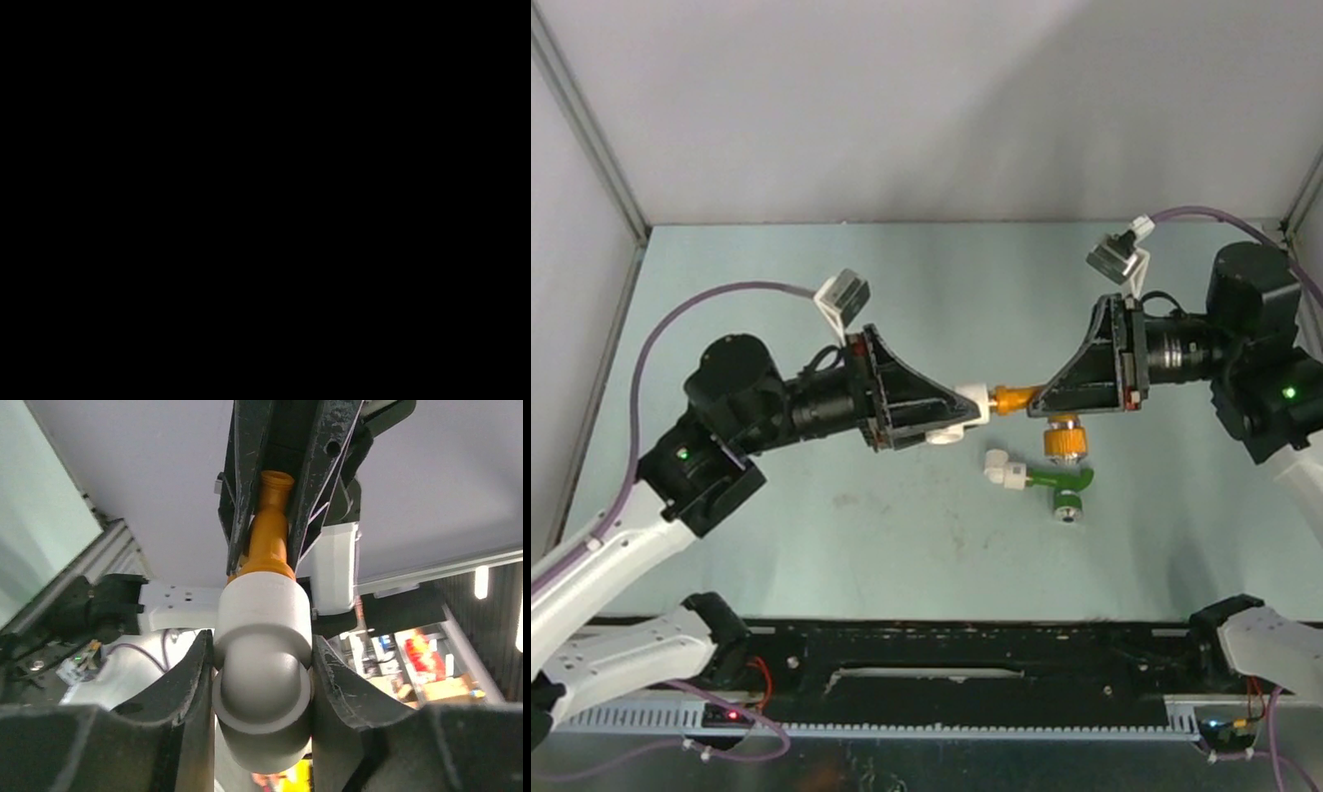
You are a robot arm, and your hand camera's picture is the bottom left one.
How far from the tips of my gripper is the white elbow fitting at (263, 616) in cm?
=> 3.1 centimeters
